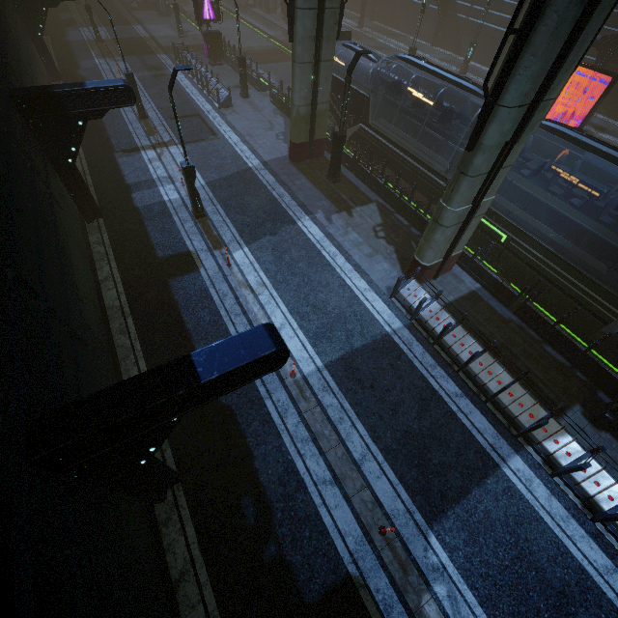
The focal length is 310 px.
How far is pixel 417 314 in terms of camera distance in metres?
11.4

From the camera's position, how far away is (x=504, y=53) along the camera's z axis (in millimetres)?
20141

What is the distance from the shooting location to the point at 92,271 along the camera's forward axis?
474 inches

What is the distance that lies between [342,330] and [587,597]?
888cm

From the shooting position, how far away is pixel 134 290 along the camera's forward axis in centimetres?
1164

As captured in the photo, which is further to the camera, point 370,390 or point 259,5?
point 259,5

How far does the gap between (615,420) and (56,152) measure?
20.5m

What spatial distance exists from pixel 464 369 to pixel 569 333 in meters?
6.33

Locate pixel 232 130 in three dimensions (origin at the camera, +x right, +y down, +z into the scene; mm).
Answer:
(-4957, -11504, 19953)

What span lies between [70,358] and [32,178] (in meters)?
6.17

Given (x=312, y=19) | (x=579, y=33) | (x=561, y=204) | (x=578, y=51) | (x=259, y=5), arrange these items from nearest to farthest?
1. (x=579, y=33)
2. (x=578, y=51)
3. (x=561, y=204)
4. (x=312, y=19)
5. (x=259, y=5)

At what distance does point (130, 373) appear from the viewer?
967 cm

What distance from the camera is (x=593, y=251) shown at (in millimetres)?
12570

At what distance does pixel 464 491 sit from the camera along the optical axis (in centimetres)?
832

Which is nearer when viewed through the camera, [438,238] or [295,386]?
[295,386]

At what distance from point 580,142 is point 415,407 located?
10.6 meters

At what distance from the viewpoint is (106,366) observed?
9055 mm

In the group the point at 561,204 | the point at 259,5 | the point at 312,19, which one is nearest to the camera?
the point at 561,204

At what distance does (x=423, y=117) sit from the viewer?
15750mm

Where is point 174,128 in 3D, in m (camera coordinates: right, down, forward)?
(-8.53, -11.40, 19.56)

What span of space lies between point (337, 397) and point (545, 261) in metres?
9.62

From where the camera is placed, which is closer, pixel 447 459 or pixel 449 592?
pixel 449 592

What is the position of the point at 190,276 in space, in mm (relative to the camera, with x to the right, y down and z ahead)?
(-4686, -1282, 12242)
